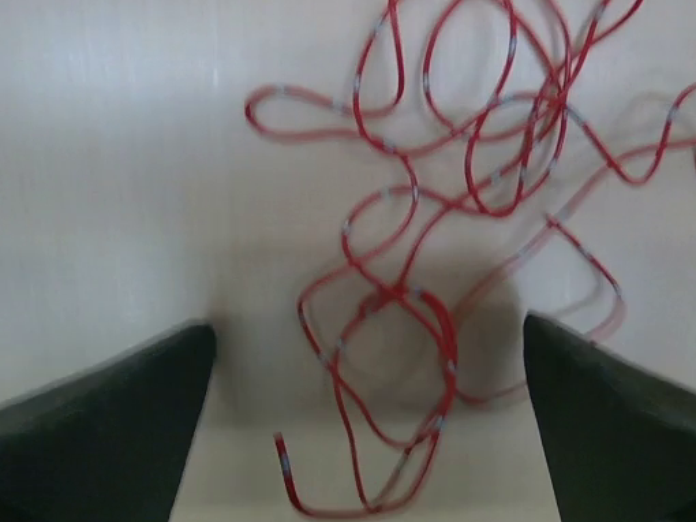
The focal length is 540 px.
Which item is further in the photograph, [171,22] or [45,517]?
[171,22]

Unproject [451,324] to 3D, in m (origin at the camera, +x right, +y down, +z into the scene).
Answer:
(0.031, 0.019, 0.163)

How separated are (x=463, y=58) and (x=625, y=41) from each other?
46 millimetres

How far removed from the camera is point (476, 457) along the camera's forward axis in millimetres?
174

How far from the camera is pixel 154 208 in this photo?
154 millimetres

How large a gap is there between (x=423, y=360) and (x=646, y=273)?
74 mm

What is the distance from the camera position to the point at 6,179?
0.152 metres

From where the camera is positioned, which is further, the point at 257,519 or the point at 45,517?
the point at 257,519

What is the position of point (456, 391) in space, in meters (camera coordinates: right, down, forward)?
(0.034, 0.041, 0.168)

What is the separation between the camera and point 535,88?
0.147m

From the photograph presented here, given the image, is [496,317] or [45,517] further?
[496,317]

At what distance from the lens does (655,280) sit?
16.0cm

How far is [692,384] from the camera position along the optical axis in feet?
0.553

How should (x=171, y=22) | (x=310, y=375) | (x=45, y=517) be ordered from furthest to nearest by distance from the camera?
1. (x=310, y=375)
2. (x=171, y=22)
3. (x=45, y=517)

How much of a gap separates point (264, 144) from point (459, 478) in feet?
0.402

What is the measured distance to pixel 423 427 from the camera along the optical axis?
0.171 metres

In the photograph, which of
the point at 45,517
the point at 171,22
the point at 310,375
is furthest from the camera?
the point at 310,375

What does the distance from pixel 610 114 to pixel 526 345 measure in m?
0.070

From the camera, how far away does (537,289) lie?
16.0cm

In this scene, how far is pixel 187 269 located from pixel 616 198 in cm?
12.7

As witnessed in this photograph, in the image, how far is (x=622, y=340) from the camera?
0.540ft

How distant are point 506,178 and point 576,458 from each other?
80mm

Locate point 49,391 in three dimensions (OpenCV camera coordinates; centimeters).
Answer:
(-5.2, 2.3, 9.8)
